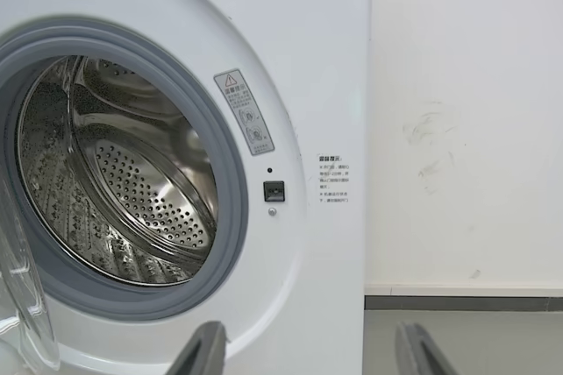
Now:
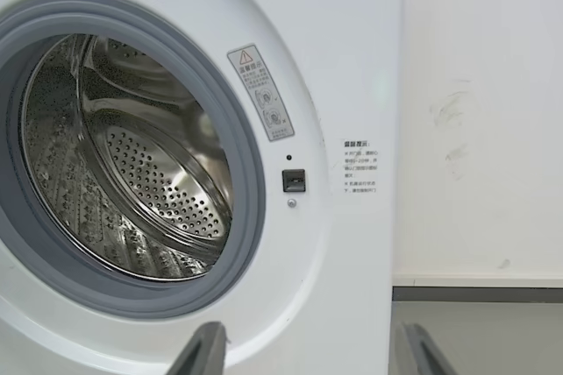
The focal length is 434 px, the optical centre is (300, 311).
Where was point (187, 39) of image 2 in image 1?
[177, 63]
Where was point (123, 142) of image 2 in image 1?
[111, 155]
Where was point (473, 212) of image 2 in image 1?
[445, 225]
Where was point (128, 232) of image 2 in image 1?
[115, 241]
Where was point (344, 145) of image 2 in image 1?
[319, 159]
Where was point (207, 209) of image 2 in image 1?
[192, 220]
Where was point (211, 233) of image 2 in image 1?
[196, 243]
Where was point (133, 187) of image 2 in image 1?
[121, 198]
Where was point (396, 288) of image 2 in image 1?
[369, 297]
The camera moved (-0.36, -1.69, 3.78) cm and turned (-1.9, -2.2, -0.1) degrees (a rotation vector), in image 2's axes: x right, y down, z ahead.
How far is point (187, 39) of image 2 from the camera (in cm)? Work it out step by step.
Same point in image 1: (177, 63)
Lens distortion: small
Without the rotation = (177, 63) rotated by (1.9, 2.2, 0.1) degrees = (193, 46)
Parallax in y = 46 − 39 = 7 px, too small to triangulate
Depth ≈ 37.6 cm
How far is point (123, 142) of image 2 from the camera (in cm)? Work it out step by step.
Same point in image 1: (111, 155)
Lens distortion: small
Without the rotation = (111, 155) rotated by (1.9, 2.2, 0.1) degrees = (129, 141)
Parallax in x = 129 − 123 = 6 px, too small to triangulate
Depth ≈ 81.5 cm
